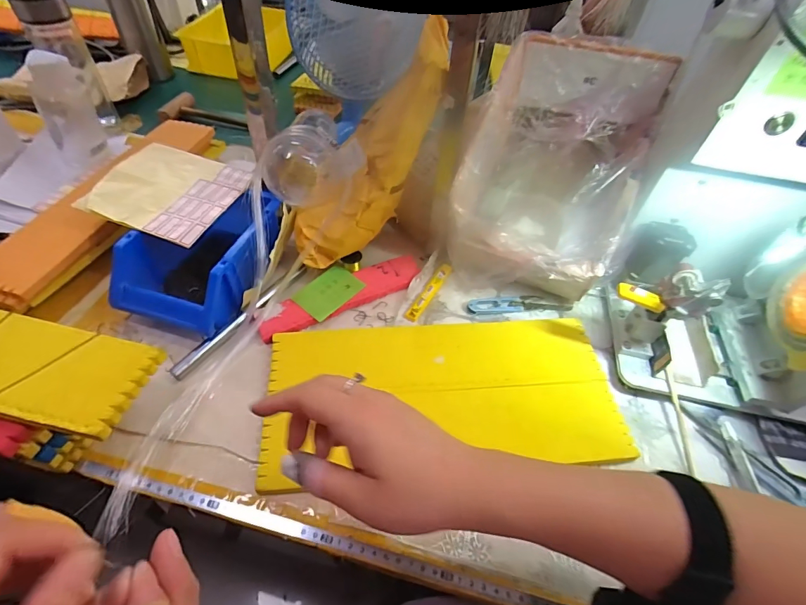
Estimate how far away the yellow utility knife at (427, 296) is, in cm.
49.8
